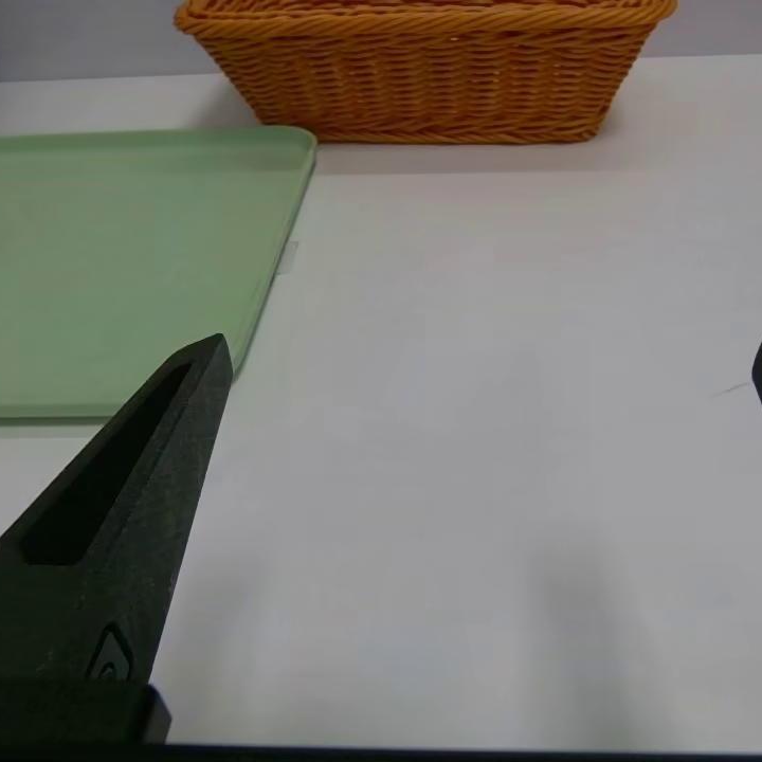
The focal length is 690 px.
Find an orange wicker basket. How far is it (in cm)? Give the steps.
Location: (362, 70)
Opposite edges: (223, 71), (627, 71)
Span in the image = 627 - 223 = 404 px
Actual span ~ 24.0 cm
Depth = focal length * actual span / span in the image = 690 * 24.0 / 404 = 41.0 cm
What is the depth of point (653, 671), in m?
0.185
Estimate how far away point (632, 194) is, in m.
0.387
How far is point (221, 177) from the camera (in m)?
0.421
